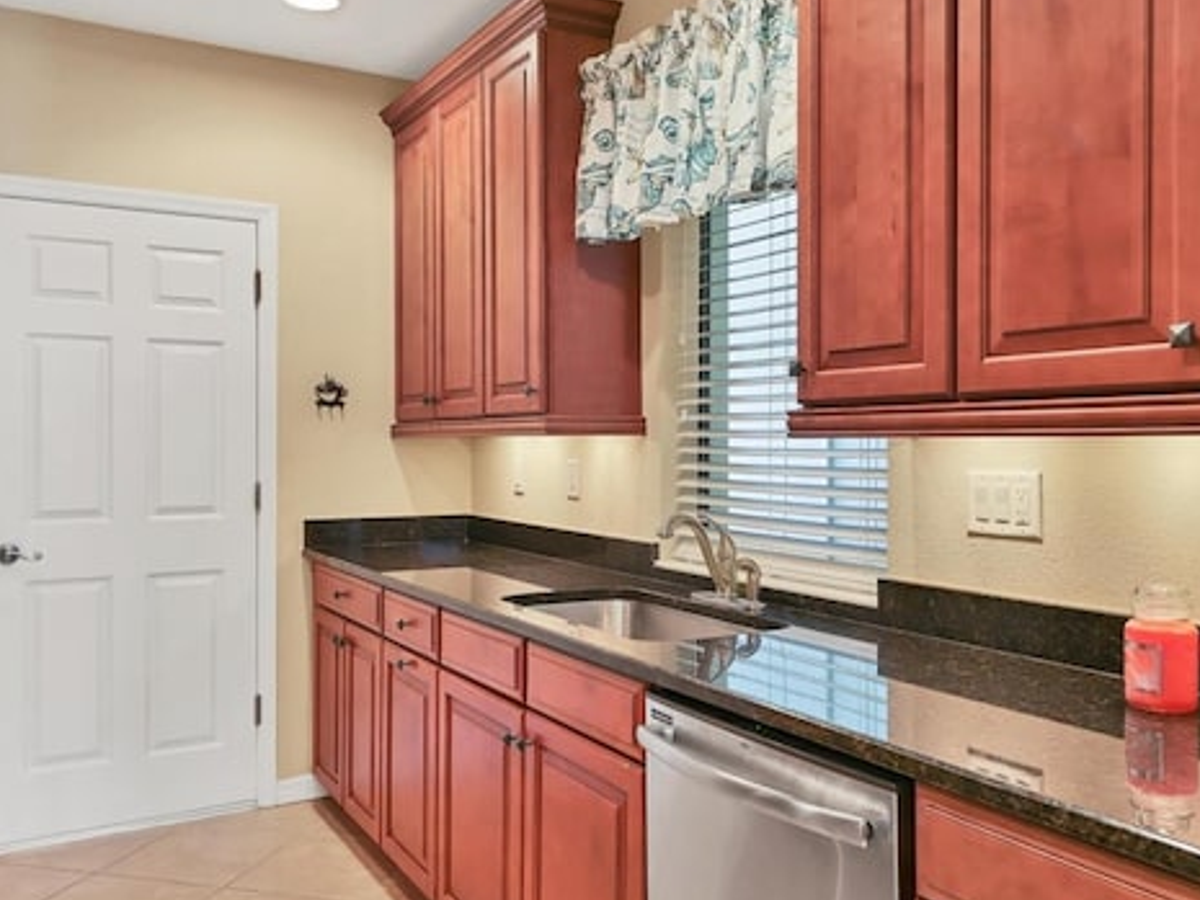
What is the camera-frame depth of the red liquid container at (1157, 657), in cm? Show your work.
Edge pixels: (1162, 582), (1161, 715)
True span across the view: about 18.6 cm
Apparent span = sqrt((1162 - 1161)^2 + (715 - 582)^2) = 133 px
Focal length: about 1090 px
Depth = focal length * true span / apparent span = 1090 * 18.6 / 133 = 152.4 cm
